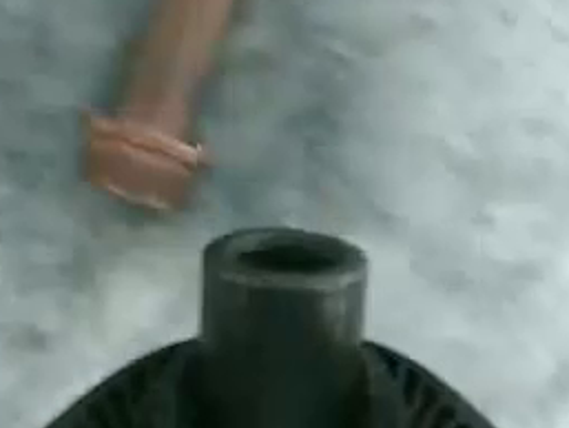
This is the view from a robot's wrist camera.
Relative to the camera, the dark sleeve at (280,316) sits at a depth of 4.2 inches.
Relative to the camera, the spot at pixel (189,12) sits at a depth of 5.4 inches.
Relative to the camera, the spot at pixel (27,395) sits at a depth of 5.7 inches.
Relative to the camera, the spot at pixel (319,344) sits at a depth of 4.3 inches.
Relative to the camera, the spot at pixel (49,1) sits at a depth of 5.6 inches.
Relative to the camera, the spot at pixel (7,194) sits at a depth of 5.7 inches.
